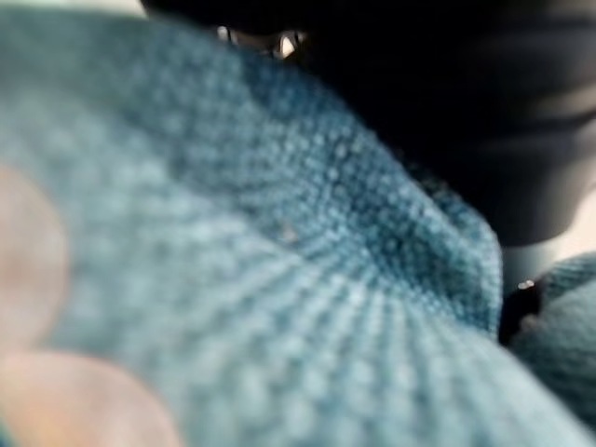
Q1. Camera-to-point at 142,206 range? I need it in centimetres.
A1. 3.7 centimetres

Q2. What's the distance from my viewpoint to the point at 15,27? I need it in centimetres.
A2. 4.1 centimetres

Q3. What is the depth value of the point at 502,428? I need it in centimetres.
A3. 3.6 centimetres

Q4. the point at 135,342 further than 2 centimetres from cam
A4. yes

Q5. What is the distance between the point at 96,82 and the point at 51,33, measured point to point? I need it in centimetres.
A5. 0.8 centimetres

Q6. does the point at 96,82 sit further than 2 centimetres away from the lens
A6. yes

